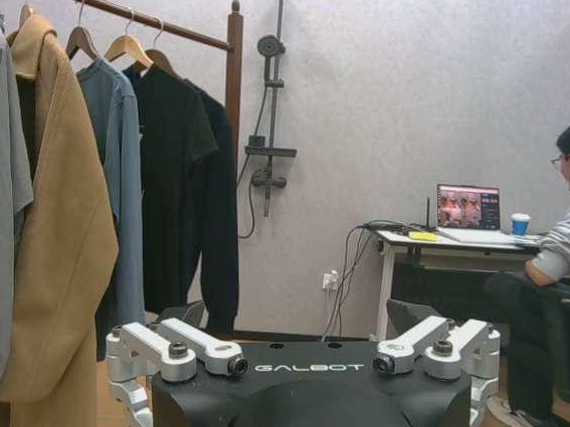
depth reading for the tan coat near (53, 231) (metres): 0.69
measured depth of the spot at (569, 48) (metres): 2.15
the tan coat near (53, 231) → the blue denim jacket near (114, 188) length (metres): 0.14
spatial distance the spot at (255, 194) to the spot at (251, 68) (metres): 0.68
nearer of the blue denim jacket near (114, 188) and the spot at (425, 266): blue denim jacket near (114, 188)
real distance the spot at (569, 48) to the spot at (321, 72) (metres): 1.33
